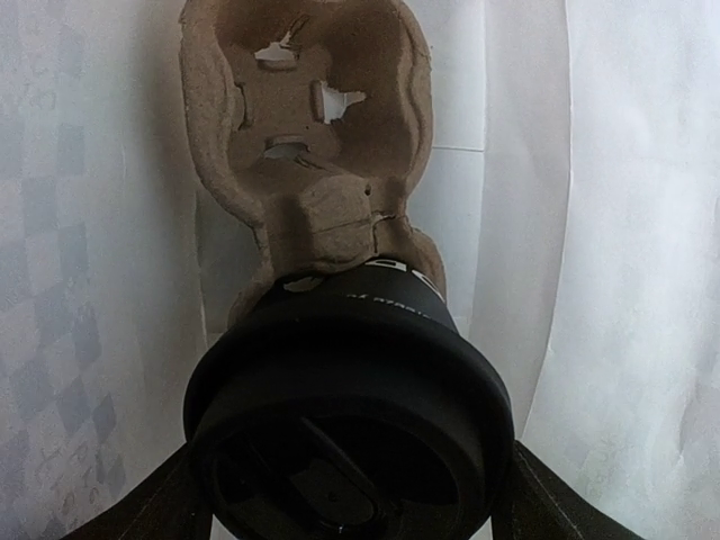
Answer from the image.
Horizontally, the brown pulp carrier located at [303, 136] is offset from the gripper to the left.
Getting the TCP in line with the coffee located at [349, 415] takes 0 centimeters left and 4 centimeters up.
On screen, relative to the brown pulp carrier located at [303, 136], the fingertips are lower.
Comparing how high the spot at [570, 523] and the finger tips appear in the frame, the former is lower.
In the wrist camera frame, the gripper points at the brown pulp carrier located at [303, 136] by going up.
